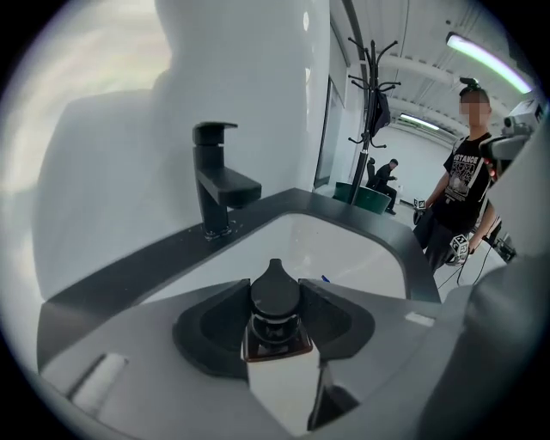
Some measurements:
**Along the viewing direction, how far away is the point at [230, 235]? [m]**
0.232 m

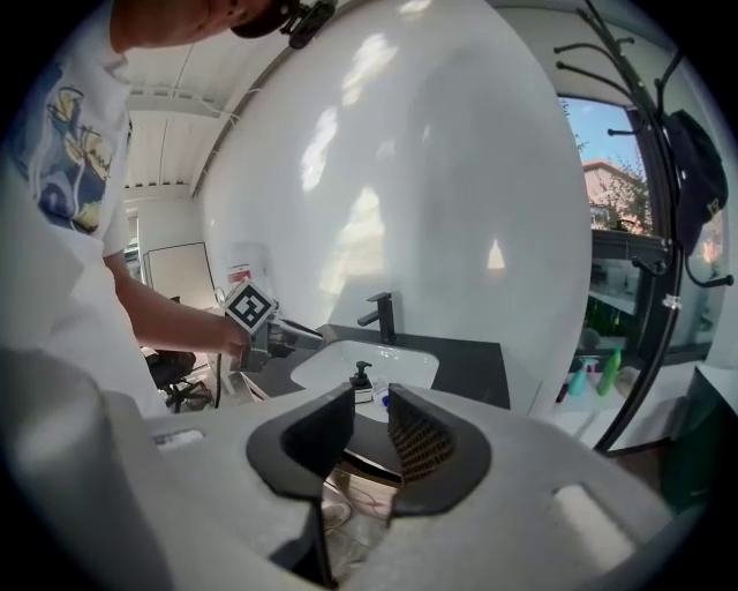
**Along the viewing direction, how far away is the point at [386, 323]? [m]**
0.631 m

